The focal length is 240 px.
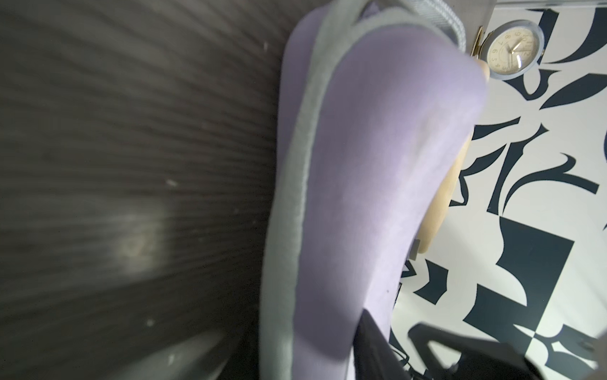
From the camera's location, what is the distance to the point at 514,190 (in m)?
0.57

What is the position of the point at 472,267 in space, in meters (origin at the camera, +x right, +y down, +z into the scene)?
(0.431, 0.185, 0.604)

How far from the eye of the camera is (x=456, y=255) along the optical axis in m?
0.62

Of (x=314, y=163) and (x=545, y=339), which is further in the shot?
(x=545, y=339)

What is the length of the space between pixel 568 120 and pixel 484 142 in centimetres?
15.6

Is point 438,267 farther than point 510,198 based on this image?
Yes

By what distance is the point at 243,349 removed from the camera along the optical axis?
67mm

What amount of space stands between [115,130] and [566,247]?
779 millimetres

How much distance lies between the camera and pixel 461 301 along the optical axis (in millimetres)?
613

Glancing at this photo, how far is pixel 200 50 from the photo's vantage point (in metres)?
0.05

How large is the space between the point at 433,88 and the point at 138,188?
0.211ft

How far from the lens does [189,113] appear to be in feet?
0.16

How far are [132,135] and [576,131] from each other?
792 millimetres

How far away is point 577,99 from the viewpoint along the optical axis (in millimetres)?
513

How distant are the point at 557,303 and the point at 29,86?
804 millimetres

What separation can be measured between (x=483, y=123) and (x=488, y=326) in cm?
47.3

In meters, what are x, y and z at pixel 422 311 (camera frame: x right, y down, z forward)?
(0.331, 0.314, 0.660)

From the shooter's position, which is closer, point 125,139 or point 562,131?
point 125,139

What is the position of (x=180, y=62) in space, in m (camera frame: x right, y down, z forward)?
(-0.022, -0.022, 0.044)

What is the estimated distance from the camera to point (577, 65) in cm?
51.5

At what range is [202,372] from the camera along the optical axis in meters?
0.08
